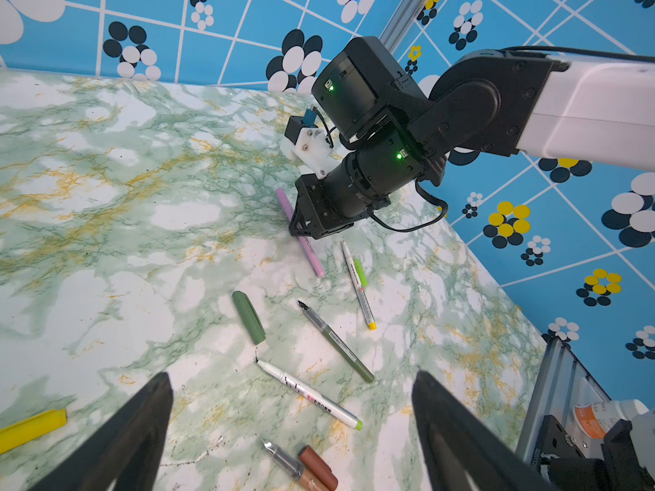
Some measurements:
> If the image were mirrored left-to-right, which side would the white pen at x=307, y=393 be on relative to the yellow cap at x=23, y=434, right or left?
left
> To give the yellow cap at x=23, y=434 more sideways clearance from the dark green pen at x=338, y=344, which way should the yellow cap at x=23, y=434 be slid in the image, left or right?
left
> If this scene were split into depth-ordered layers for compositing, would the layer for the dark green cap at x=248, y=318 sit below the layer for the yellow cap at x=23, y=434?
yes
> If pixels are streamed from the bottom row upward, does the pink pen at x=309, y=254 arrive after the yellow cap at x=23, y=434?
yes
